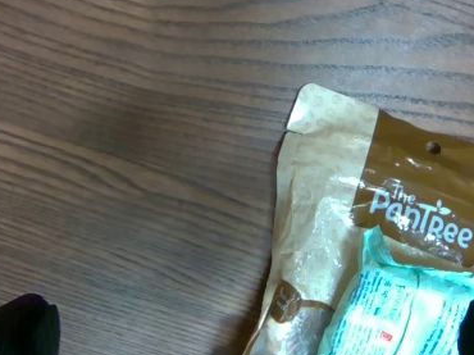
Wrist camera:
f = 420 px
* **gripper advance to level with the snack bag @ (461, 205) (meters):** 0.110
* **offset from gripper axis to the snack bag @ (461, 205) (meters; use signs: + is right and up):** (+0.107, -0.035)
